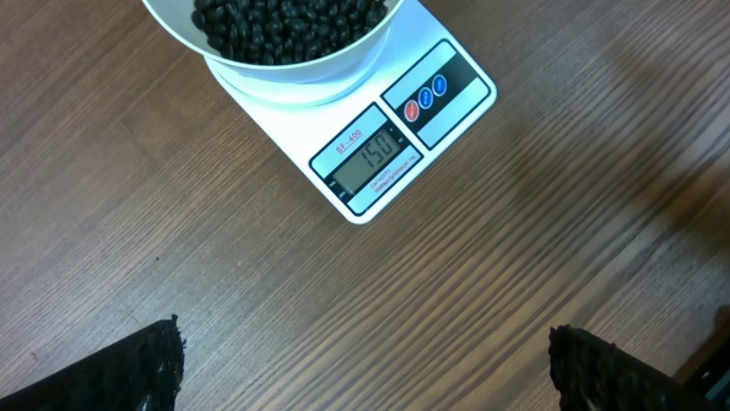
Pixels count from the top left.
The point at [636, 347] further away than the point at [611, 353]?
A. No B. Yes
B.
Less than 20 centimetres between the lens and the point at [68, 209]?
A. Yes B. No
B.
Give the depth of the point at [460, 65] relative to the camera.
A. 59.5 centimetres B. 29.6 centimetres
B.
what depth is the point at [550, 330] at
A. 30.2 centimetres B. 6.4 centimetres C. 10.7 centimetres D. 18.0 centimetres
A.
